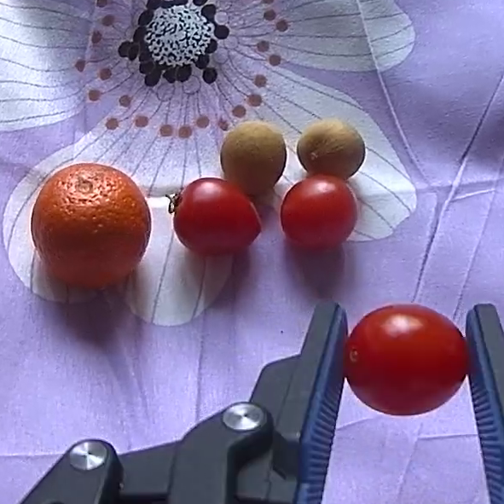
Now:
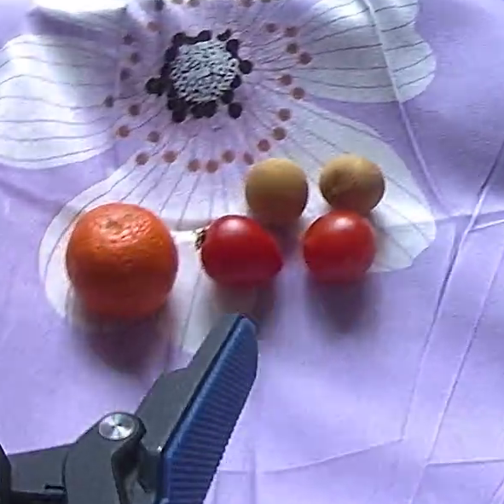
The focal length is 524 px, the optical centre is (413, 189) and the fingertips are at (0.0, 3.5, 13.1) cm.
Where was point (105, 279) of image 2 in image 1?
[74, 242]
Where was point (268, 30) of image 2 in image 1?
out of view
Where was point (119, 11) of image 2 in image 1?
out of view
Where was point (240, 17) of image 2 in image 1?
out of view
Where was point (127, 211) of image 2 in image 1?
[98, 171]
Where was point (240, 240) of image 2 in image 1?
[216, 204]
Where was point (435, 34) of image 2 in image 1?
[414, 6]
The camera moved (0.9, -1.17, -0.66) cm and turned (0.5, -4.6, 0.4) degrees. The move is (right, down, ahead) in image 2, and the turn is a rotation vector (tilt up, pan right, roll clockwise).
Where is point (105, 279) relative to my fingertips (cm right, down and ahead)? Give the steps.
In image 1: (74, 242)
Lens distortion: too large to triangulate
Depth ≈ 14.8 cm
Right of the camera ≈ -10.1 cm
Down from the camera ≈ 2.9 cm
Offset = (right, down, depth) − fingertips = (-10.1, 2.9, 14.8) − (0.0, 3.5, 13.1) = (-10.1, -0.6, 1.7) cm
If I closed now, would that point be between the fingertips? no
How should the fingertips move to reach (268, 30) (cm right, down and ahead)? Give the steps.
In image 1: out of view, so can't triangulate
Depth ≈ 24.6 cm
Right of the camera ≈ -7.2 cm
Down from the camera ≈ -7.9 cm
Offset = (right, down, depth) − fingertips = (-7.2, -7.9, 24.6) − (0.0, 3.5, 13.1) = (-7.2, -11.4, 11.5) cm
If I closed now, would that point be between the fingertips? no
